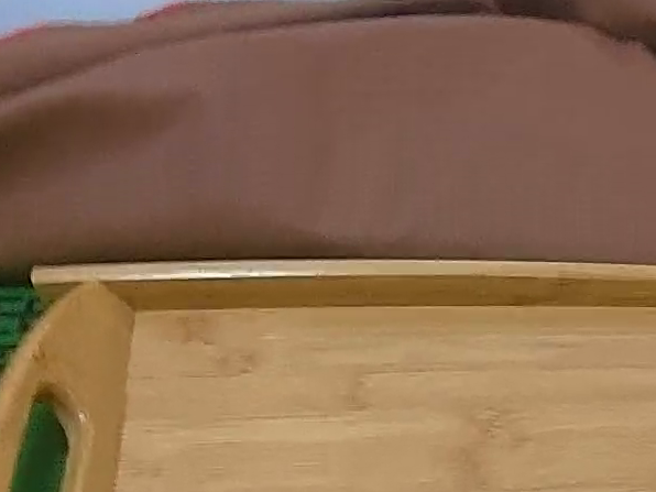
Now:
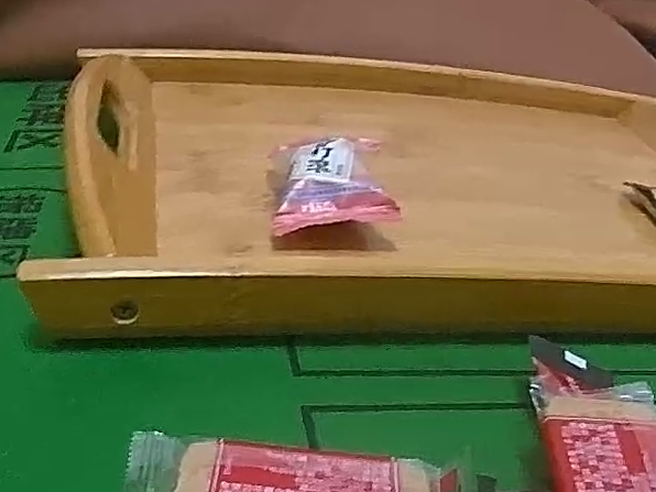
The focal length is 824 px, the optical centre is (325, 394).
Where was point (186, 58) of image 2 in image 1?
[178, 279]
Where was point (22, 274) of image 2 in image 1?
out of view
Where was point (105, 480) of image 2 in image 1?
out of view
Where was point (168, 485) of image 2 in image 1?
out of view
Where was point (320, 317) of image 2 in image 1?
out of view
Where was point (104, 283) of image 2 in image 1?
out of view
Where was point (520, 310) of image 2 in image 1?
out of view
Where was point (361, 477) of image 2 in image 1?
out of view
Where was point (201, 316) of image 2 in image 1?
out of view
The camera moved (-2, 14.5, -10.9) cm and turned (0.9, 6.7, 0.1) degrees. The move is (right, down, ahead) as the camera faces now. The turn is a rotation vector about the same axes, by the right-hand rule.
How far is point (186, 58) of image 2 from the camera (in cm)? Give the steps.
Same point in image 1: (178, 279)
Lens distortion: too large to triangulate
Depth by eye ≈ 42.7 cm
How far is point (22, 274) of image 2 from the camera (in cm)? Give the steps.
Same point in image 1: out of view, so can't triangulate
Depth by eye ≈ 22.7 cm
